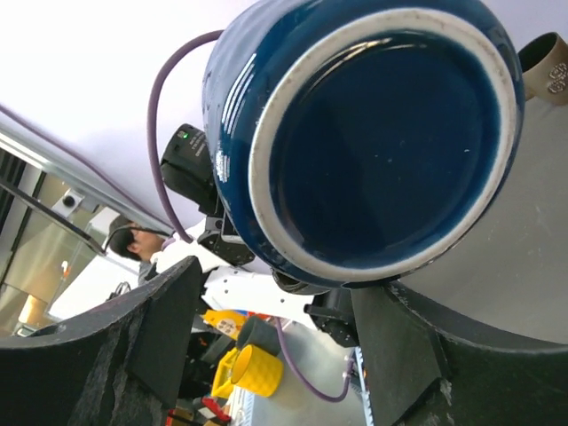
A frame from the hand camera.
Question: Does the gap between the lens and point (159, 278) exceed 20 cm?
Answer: Nope.

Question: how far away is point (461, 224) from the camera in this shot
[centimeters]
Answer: 9.9 cm.

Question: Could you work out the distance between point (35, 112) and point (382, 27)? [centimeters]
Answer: 84.2 cm.

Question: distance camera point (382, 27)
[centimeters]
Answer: 7.2 cm.

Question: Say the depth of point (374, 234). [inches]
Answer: 3.9 in.

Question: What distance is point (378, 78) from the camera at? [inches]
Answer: 3.1 in.

